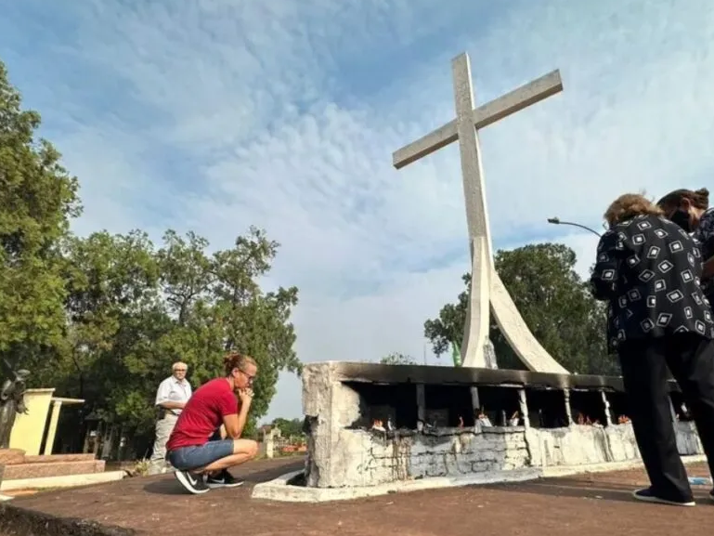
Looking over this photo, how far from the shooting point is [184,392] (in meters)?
7.11

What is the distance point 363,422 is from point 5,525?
2.48 m

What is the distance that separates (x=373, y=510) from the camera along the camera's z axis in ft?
8.33

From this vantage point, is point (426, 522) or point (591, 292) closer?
point (426, 522)

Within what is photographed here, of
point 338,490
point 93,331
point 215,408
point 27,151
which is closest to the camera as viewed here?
point 338,490

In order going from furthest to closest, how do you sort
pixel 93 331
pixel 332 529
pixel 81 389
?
pixel 81 389 → pixel 93 331 → pixel 332 529

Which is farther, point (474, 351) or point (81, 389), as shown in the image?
point (81, 389)

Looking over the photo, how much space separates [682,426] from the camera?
16.6ft

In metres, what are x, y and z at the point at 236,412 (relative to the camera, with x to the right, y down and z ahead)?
(-0.90, 1.10, 3.66)

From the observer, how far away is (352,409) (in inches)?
131

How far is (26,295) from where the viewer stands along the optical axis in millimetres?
15006

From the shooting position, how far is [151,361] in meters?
23.2

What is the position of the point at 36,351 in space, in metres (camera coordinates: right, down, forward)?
(-11.87, 3.13, 18.39)

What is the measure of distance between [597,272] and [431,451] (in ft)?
5.76

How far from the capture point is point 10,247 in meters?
20.3

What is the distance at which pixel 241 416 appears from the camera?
378 centimetres

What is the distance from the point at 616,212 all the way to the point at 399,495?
2.22 m

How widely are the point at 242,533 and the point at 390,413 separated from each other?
6.99ft

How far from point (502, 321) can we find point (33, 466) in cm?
1038

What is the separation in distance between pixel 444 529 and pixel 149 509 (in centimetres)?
180

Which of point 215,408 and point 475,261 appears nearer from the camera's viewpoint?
point 215,408

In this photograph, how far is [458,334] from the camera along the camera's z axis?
3214 centimetres

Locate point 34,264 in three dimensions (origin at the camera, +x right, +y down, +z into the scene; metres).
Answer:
(-10.14, -0.10, 15.71)
